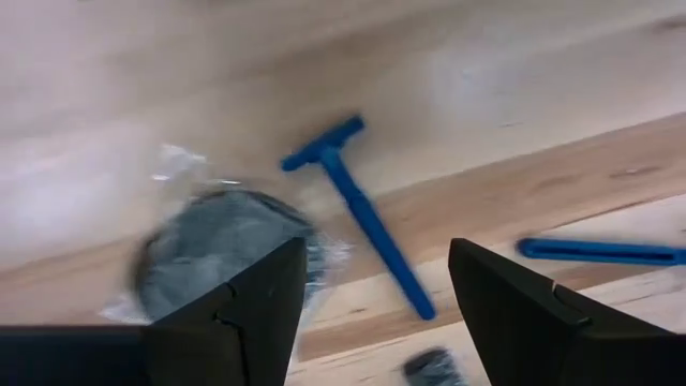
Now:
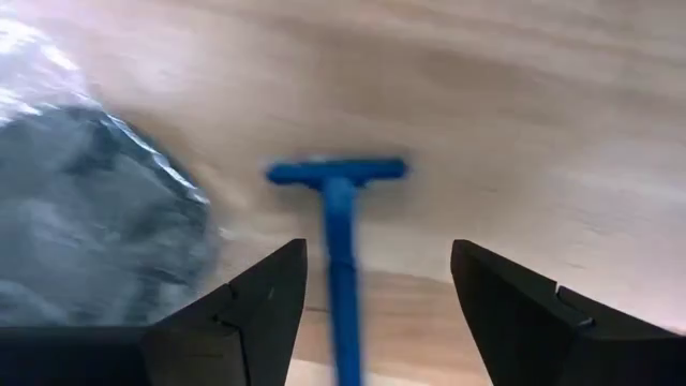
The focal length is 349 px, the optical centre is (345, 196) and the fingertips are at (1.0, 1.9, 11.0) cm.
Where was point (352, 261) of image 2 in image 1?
[362, 194]
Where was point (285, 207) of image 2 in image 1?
[306, 182]
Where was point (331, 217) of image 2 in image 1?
[333, 174]
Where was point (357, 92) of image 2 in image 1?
[308, 88]
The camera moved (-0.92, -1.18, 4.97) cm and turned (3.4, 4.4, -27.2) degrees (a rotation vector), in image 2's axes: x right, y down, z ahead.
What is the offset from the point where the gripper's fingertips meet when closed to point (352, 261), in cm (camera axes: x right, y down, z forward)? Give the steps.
In image 1: (362, 194)
Lens distortion: small
Corrected for the turn = (362, 194) rotated by (-3.4, -4.4, 27.2) degrees = (330, 216)
Disparity in y = 216 - 261 = -45 px
Pixels from centre = 216 - 196 = 20 px
Depth = (focal length * move down - pixels from centre * move ahead) / disparity = (349 * (-1.18) - 20 * 4.97) / (-45) = (-411.82 - 99.4) / (-45) = -511.22 / (-45) = 11.4 cm
Right of the camera = (x - centre x) * depth / focal length = (352 - 345) * 11.4 / 349 = 0.2 cm
Down from the camera = (y - centre y) * depth / focal length = (261 - 196) * 11.4 / 349 = 2.1 cm
From the fingertips = (right, down, depth) - fingertips = (0.2, 2.1, 11.4) - (1.0, 1.9, 11.0) = (-0.8, 0.2, 0.4) cm
If I closed now, would that point be between the fingertips? yes
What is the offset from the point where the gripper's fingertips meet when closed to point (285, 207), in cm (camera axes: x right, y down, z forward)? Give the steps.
In image 1: (306, 182)
Lens distortion: small
Corrected for the turn = (306, 182) rotated by (-3.4, -4.4, 27.2) degrees = (286, 179)
Disparity in y = 179 - 207 = -28 px
Pixels from centre = 179 - 196 = -17 px
Depth = (focal length * move down - pixels from centre * move ahead) / disparity = (349 * (-1.18) - (-17) * 4.97) / (-28) = (-411.82 - (-84.49)) / (-28) = -327.33 / (-28) = 11.7 cm
Right of the camera = (x - centre x) * depth / focal length = (285 - 345) * 11.7 / 349 = -2.0 cm
Down from the camera = (y - centre y) * depth / focal length = (207 - 196) * 11.7 / 349 = 0.4 cm
From the fingertips = (right, down, depth) - fingertips = (-2.0, 0.4, 11.7) - (1.0, 1.9, 11.0) = (-3.0, -1.5, 0.7) cm
If I closed now, would that point be between the fingertips? maybe
